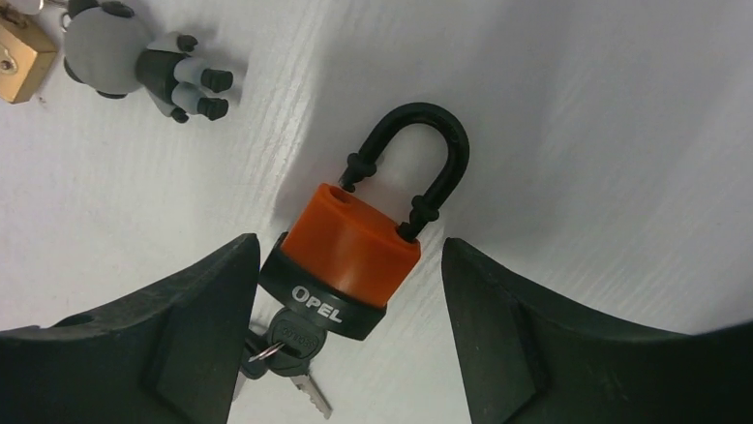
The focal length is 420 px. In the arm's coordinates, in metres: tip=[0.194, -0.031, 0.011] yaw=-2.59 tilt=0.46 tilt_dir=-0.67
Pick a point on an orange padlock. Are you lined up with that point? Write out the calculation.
Orange padlock: pixel (352, 251)
Spot straight below the gripper: (349, 242)
Offset right in the image ≈ 0.003 m
Offset up in the image ≈ 0.004 m
Image right, in the arm's axes = (cos(yaw), sin(yaw)) = (cos(-2.59), sin(-2.59)) = (-0.852, -0.524)
Image up, in the arm's axes = (-sin(yaw), cos(yaw)) = (0.524, -0.852)
Move = offset right × image right + offset up × image up = 0.003 × (-0.852, -0.524) + 0.004 × (0.524, -0.852) = (0.000, -0.005) m
New position = tip + move = (0.194, -0.031) + (0.000, -0.005) = (0.194, -0.036) m
Distance to move = √(0.000² + (-0.005)²) = 0.005 m
Lined up (within 0.02 m)? 0.005 < 0.02, so yes
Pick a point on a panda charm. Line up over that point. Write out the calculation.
Panda charm: pixel (110, 51)
Spot straight below the gripper: (349, 242)
Offset right in the image ≈ -0.076 m
Offset up in the image ≈ 0.064 m
Image right, in the arm's axes = (cos(yaw), sin(yaw)) = (cos(-2.59), sin(-2.59)) = (-0.852, -0.524)
Image up, in the arm's axes = (-sin(yaw), cos(yaw)) = (0.524, -0.852)
Move = offset right × image right + offset up × image up = -0.076 × (-0.852, -0.524) + 0.064 × (0.524, -0.852) = (0.098, -0.015) m
New position = tip + move = (0.194, -0.031) + (0.098, -0.015) = (0.292, -0.046) m
Distance to move = √(0.098² + (-0.015)²) = 0.099 m
Lined up before the move (within 0.02 m)? 0.099 ≥ 0.02, so no
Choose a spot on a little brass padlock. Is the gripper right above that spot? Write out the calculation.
Little brass padlock: pixel (0, 41)
Spot straight below the gripper: (349, 242)
Offset right in the image ≈ -0.118 m
Offset up in the image ≈ 0.066 m
Image right, in the arm's axes = (cos(yaw), sin(yaw)) = (cos(-2.59), sin(-2.59)) = (-0.852, -0.524)
Image up, in the arm's axes = (-sin(yaw), cos(yaw)) = (0.524, -0.852)
Move = offset right × image right + offset up × image up = -0.118 × (-0.852, -0.524) + 0.066 × (0.524, -0.852) = (0.135, 0.006) m
New position = tip + move = (0.194, -0.031) + (0.135, 0.006) = (0.329, -0.025) m
Distance to move = √(0.135² + 0.006²) = 0.135 m
Lined up (within 0.02 m)? 0.135 ≥ 0.02, so no
